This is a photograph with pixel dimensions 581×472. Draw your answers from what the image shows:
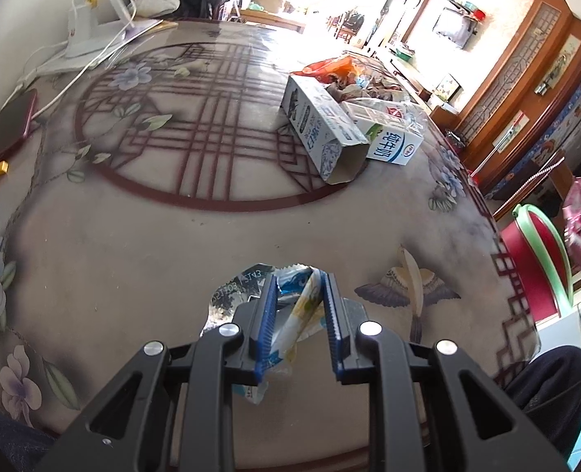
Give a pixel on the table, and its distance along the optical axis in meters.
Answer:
[140,248], 0.159 meters

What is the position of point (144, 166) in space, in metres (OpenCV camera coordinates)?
(-0.131, -0.059, 0.193)

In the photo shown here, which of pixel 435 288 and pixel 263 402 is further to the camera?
pixel 435 288

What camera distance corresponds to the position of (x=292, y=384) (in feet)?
0.467

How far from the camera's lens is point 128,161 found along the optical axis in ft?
0.626

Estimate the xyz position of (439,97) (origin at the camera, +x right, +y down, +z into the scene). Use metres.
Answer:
(1.597, -1.465, 2.068)

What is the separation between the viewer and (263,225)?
0.199 metres

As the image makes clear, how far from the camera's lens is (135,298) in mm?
141

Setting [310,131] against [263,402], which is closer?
[263,402]

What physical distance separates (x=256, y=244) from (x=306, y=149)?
12.9 cm

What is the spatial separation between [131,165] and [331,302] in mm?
206

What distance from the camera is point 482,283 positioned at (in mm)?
241

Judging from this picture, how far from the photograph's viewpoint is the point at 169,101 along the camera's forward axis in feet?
0.814

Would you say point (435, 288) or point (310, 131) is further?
point (310, 131)

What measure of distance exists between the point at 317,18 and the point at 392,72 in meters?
2.271

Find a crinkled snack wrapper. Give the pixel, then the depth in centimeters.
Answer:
(300, 309), 10.9 centimeters

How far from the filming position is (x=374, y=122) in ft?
0.802

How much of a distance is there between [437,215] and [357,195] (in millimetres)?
120

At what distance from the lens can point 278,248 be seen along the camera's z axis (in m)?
0.193
